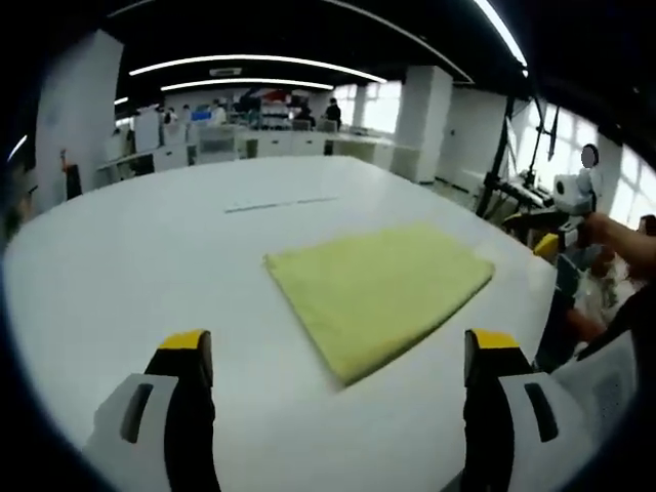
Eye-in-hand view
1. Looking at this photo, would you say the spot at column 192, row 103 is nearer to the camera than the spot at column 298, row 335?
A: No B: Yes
A
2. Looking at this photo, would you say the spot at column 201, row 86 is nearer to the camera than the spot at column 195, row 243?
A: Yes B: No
B
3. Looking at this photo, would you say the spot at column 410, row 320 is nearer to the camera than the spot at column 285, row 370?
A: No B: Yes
A
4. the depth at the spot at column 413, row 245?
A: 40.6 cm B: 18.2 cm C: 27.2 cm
A
